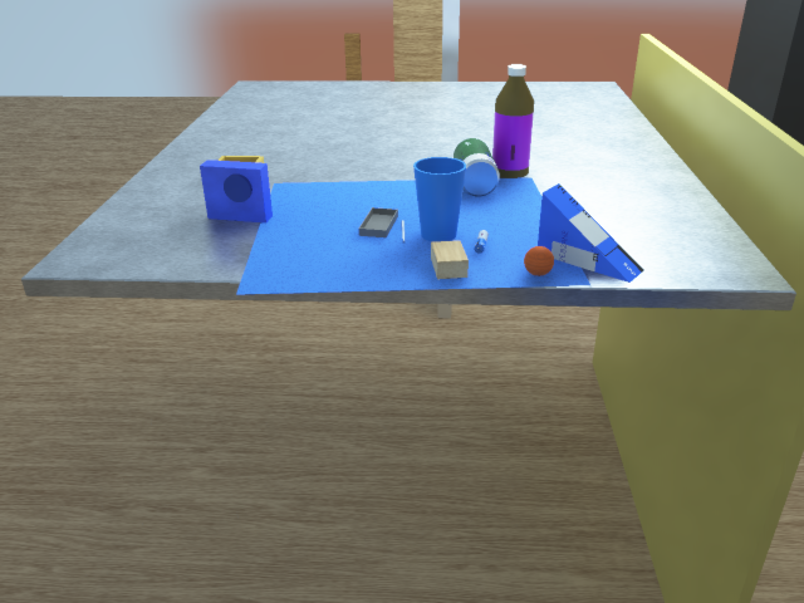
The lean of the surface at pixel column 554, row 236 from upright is 0 deg.
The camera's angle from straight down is 60 deg.
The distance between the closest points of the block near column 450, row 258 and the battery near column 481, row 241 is 1.0 inches.
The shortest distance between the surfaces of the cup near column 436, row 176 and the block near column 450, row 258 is 1.9 inches.
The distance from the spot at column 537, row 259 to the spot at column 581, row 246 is 3.0 inches.
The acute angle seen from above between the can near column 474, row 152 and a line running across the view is 88 deg.
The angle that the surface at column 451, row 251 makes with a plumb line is 90 deg.
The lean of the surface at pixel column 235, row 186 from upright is 0 deg.
